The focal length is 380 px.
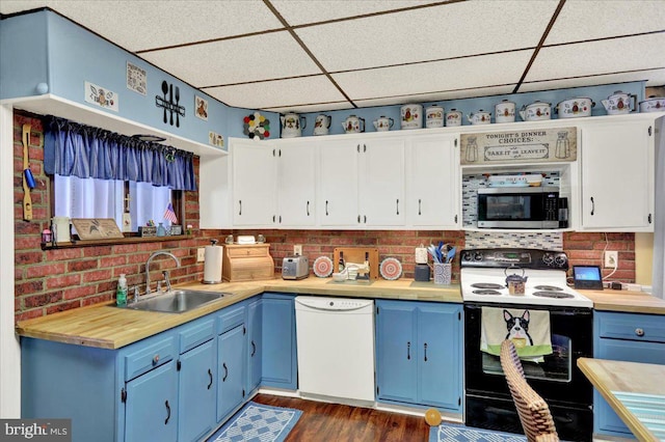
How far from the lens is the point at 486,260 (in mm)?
3119

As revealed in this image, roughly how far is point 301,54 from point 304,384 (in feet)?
7.87

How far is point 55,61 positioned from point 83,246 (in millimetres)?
1034

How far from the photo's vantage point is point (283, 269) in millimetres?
3324

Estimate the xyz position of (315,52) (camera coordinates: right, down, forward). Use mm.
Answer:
(-100, -988, 2229)

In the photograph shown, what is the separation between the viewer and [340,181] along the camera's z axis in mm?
3262

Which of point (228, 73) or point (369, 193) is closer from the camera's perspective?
point (228, 73)

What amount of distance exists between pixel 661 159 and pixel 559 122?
72 cm

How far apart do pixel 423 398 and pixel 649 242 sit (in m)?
2.05

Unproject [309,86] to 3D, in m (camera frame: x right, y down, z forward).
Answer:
(-0.17, -1.00, 2.82)

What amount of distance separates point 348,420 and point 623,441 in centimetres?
176

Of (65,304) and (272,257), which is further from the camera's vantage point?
(272,257)

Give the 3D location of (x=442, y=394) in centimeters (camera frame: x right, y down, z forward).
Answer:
(78, 125, 272)

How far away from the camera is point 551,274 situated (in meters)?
2.96

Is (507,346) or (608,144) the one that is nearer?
(507,346)

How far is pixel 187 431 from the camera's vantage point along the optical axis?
2.25 m

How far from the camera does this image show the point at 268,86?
2799 mm

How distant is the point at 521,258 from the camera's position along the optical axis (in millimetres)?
3061

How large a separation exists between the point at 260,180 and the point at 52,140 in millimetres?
1569

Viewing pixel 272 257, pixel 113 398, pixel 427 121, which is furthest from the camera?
pixel 272 257

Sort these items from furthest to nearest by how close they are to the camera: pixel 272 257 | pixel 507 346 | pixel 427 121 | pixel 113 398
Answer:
1. pixel 272 257
2. pixel 427 121
3. pixel 113 398
4. pixel 507 346

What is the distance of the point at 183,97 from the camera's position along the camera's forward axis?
2701 mm

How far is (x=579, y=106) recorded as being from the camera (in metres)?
2.78
